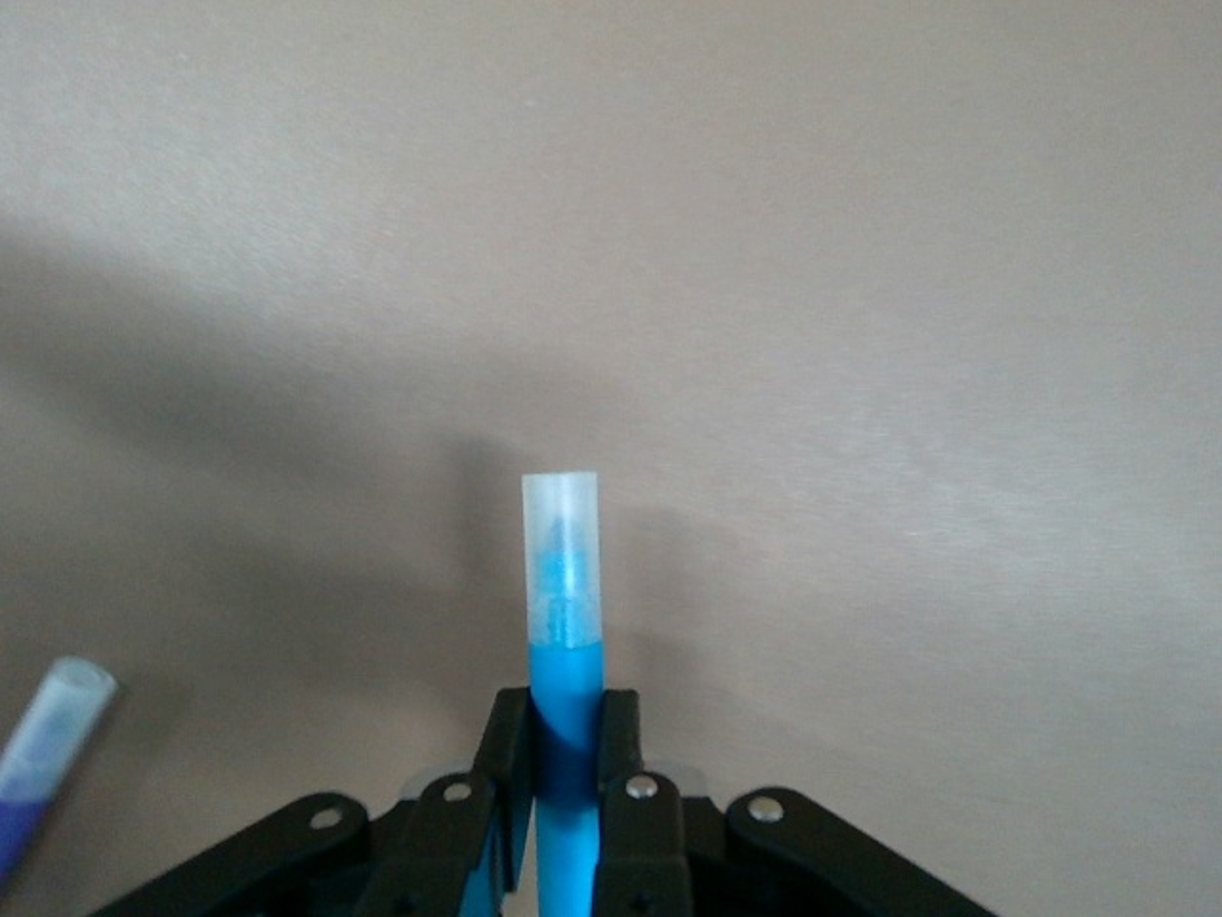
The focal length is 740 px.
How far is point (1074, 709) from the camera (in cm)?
19.7
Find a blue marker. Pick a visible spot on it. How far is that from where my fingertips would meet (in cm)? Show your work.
Where the fingertips would meet: pixel (567, 730), depth ~ 16.4 cm
Blue marker: pixel (558, 501), depth ~ 14.6 cm
Forward = object depth - fingertip depth = 14.6 - 16.4 = -1.8 cm
Right of the fingertips ~ 0.0 cm
Down from the fingertips ~ -5.2 cm
Distance = sqrt(forward**2 + right**2 + down**2) = sqrt((-1.8)**2 + 0.0**2 + (-5.2)**2) = 5.5 cm
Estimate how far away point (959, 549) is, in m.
0.197
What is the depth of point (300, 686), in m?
0.202
